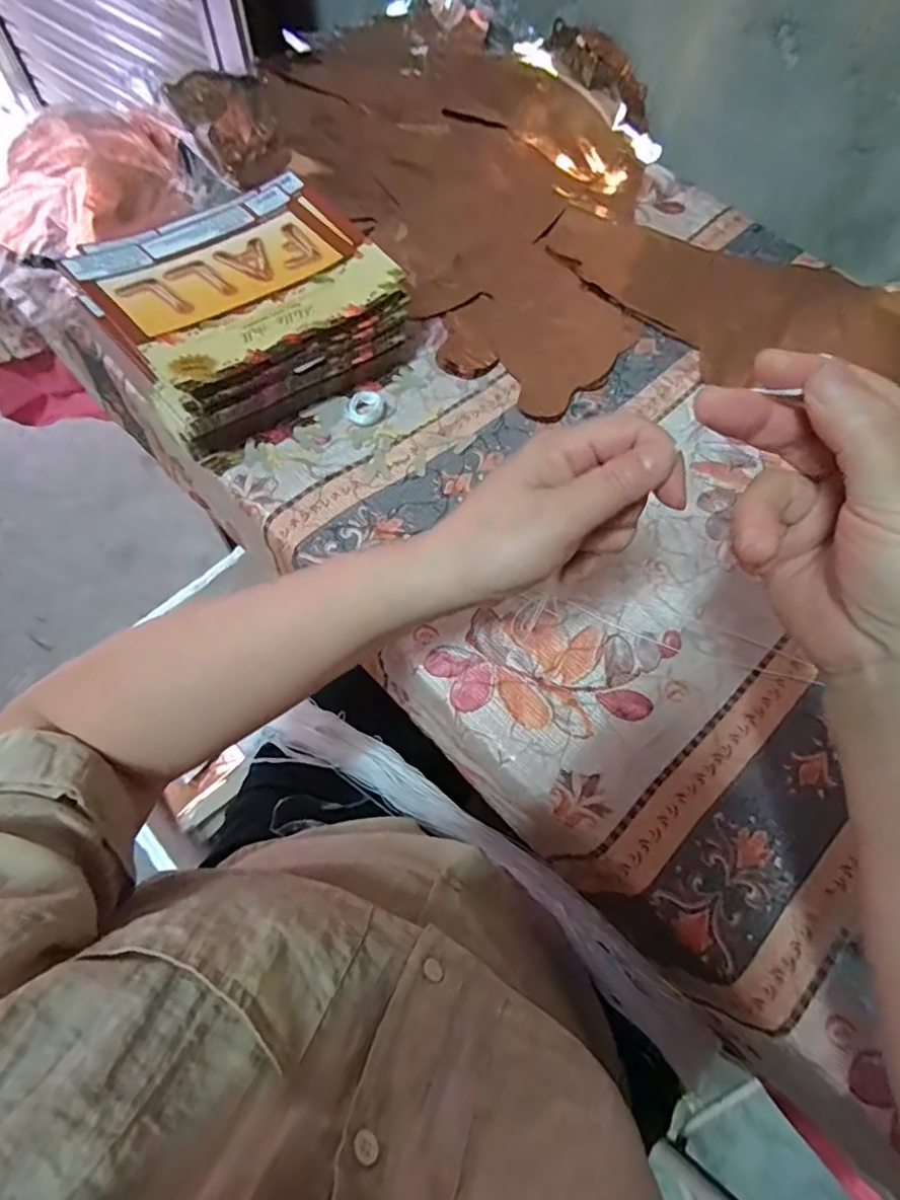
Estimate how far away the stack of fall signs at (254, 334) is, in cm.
48.3
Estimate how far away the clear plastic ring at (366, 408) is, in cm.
48.9
